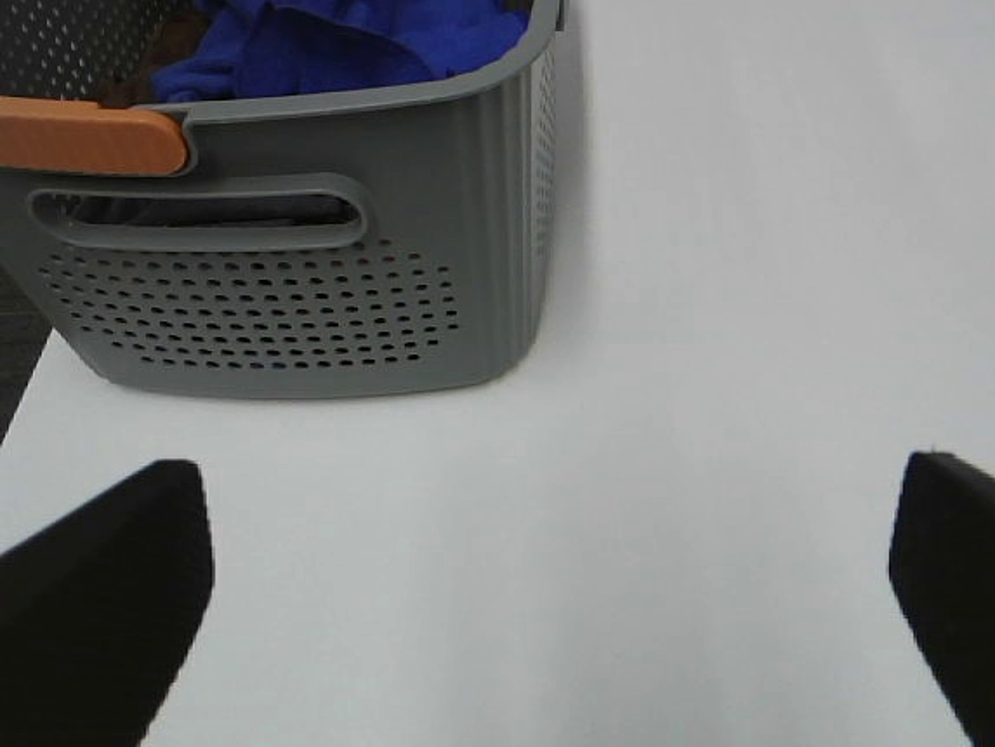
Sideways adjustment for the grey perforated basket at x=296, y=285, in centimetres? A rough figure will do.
The lateral offset of the grey perforated basket at x=296, y=285 from the gripper fingertips is 10 cm to the left.
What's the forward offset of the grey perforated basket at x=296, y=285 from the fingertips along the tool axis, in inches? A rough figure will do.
The fingertips would come level with the grey perforated basket at x=296, y=285 after a forward move of 9 in.
